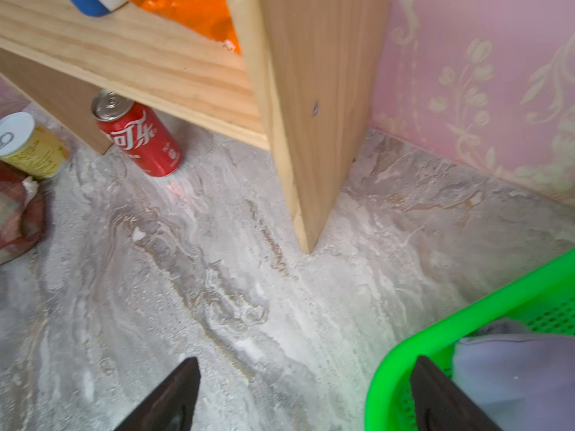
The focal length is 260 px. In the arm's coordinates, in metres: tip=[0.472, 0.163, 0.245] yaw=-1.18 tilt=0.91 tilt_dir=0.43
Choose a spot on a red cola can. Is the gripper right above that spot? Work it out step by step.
Red cola can: pixel (131, 124)
Going straight down, the gripper lands at: (312, 362)
Error right in the image ≈ -0.218 m
Error up in the image ≈ 0.243 m
Image right, in the arm's axes = (cos(yaw), sin(yaw)) = (cos(-1.18), sin(-1.18)) = (0.381, -0.925)
Image up, in the arm's axes = (-sin(yaw), cos(yaw)) = (0.925, 0.381)
Move = error right × image right + error up × image up = -0.218 × (0.381, -0.925) + 0.243 × (0.925, 0.381) = (0.142, 0.294) m
Target = tip + move = (0.472, 0.163) + (0.142, 0.294) = (0.614, 0.457) m
Length of the move = √(0.142² + 0.294²) = 0.326 m
Lined up (within 0.02 m)? 0.326 ≥ 0.02, so no
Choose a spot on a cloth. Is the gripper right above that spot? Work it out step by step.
Cloth: pixel (533, 379)
Going straight down, the gripper lands at: (312, 362)
Error right in the image ≈ 0.173 m
Error up in the image ≈ -0.008 m
Image right, in the arm's axes = (cos(yaw), sin(yaw)) = (cos(-1.18), sin(-1.18)) = (0.381, -0.925)
Image up, in the arm's axes = (-sin(yaw), cos(yaw)) = (0.925, 0.381)
Move = error right × image right + error up × image up = 0.173 × (0.381, -0.925) + (-0.008) × (0.925, 0.381) = (0.059, -0.163) m
Target = tip + move = (0.472, 0.163) + (0.059, -0.163) = (0.531, 0.000) m
Length of the move = √(0.059² + (-0.163)²) = 0.173 m
Lined up (within 0.02 m)? 0.173 ≥ 0.02, so no
